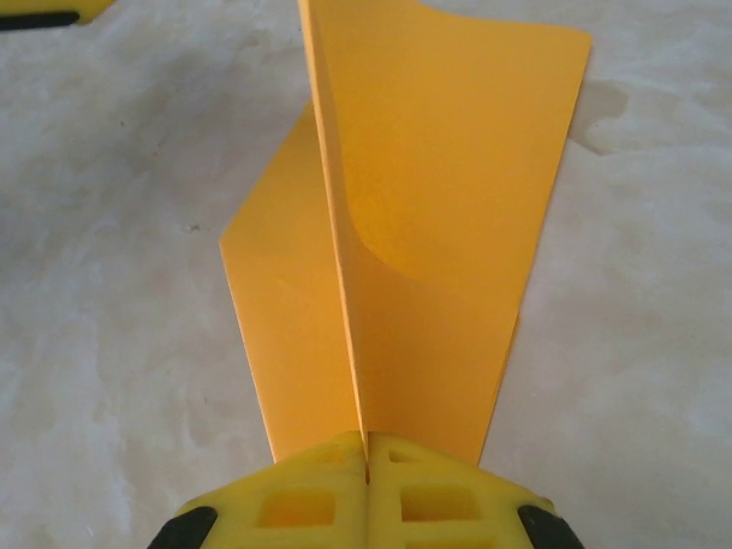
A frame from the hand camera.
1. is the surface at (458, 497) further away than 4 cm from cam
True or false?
True
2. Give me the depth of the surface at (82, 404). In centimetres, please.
14.0 cm
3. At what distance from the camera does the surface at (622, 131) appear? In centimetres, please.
13.3 cm
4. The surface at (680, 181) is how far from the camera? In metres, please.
0.120 m
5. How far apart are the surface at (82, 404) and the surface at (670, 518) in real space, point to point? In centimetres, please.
15.1 cm
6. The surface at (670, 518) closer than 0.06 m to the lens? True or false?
False
